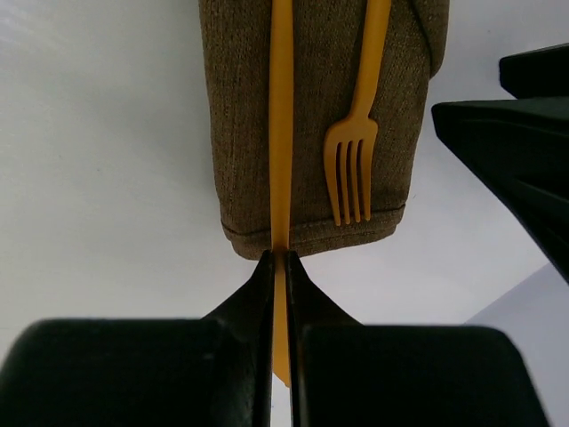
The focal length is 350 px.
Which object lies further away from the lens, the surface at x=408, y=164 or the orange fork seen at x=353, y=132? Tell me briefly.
I'd go with the surface at x=408, y=164.

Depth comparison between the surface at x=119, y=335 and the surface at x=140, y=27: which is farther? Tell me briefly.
The surface at x=140, y=27 is further away.

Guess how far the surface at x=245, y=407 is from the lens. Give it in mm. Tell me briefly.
About 55 mm from the camera.

